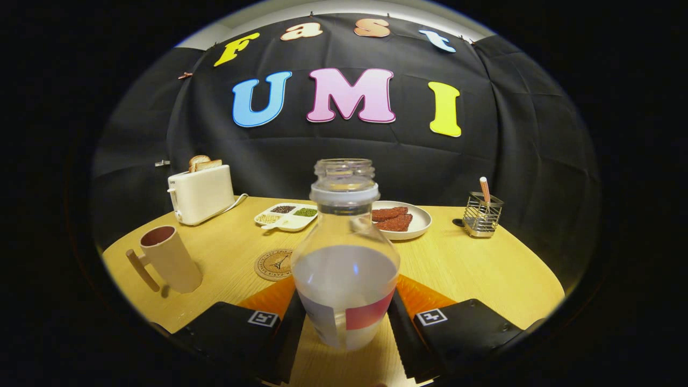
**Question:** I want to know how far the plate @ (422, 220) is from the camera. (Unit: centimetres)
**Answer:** Roughly 40.9 centimeters.

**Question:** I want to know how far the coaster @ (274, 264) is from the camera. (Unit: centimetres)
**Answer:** Roughly 24.4 centimeters.

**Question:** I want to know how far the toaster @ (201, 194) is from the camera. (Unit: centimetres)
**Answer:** Roughly 37.5 centimeters.

